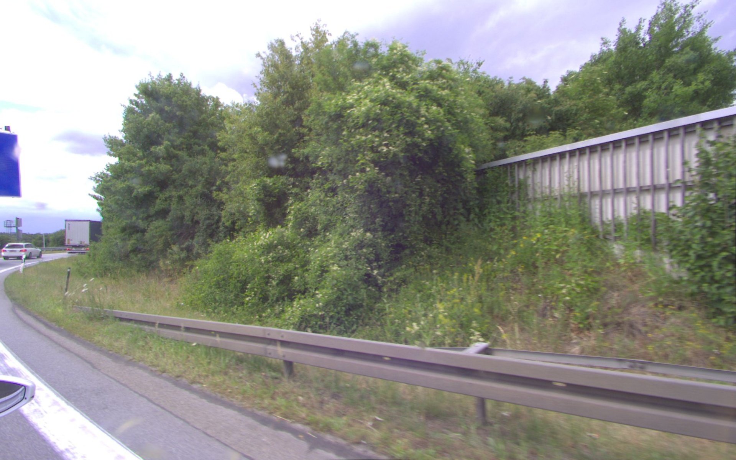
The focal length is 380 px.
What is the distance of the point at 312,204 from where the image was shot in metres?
9.94

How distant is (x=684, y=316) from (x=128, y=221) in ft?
59.1

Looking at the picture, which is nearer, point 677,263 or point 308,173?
point 677,263

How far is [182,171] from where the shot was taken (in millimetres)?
16609

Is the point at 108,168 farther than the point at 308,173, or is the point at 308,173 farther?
the point at 108,168

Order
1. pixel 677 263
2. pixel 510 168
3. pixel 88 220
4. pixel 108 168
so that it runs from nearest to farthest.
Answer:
1. pixel 677 263
2. pixel 510 168
3. pixel 108 168
4. pixel 88 220

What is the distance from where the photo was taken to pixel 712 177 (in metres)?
4.79

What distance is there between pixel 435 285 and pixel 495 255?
1738mm

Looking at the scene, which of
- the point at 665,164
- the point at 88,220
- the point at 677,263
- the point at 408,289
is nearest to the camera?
the point at 677,263

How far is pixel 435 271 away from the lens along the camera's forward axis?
7391 mm

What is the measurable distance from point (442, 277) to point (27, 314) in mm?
8689

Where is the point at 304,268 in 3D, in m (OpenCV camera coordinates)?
(-1.50, 0.71, 8.74)

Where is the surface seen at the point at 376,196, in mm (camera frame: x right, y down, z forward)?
(177, -915, 8791)

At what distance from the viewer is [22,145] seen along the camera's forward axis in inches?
1444

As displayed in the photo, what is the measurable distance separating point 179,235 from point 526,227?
13.8m

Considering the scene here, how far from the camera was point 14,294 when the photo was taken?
10508 mm

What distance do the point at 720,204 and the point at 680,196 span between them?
3.39 ft

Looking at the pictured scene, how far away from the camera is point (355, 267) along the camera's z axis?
24.1 ft

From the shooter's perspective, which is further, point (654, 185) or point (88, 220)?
point (88, 220)

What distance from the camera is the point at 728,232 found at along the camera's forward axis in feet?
14.4

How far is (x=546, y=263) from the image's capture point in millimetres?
6658

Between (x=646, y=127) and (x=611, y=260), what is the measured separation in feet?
6.71

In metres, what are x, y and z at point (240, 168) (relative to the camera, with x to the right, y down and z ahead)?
(-4.99, -2.59, 14.67)
